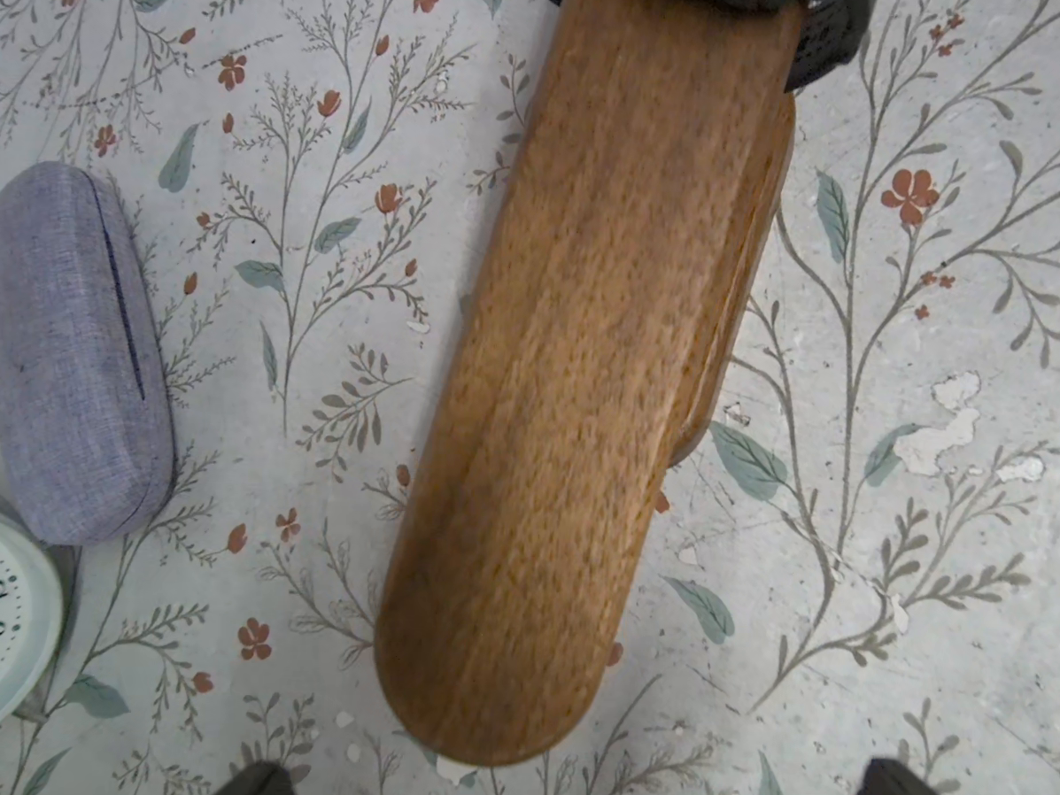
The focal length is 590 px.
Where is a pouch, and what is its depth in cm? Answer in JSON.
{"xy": [66, 312], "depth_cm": 22.6}
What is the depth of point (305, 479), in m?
0.229
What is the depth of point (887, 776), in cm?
9.3
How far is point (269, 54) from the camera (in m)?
0.250
